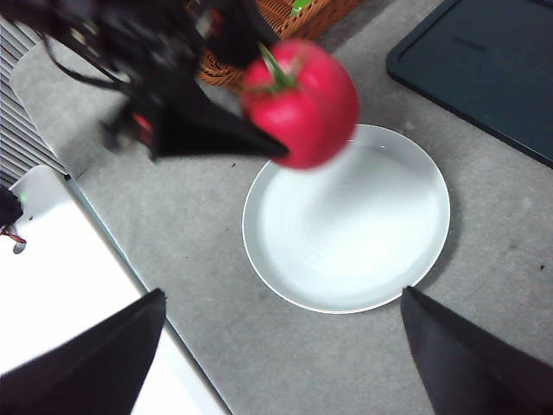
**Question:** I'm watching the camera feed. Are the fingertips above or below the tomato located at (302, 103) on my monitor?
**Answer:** below

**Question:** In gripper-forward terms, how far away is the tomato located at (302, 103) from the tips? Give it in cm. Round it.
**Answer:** roughly 12 cm

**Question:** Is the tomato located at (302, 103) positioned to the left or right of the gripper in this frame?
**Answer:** right

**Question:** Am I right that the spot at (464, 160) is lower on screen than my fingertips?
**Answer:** no

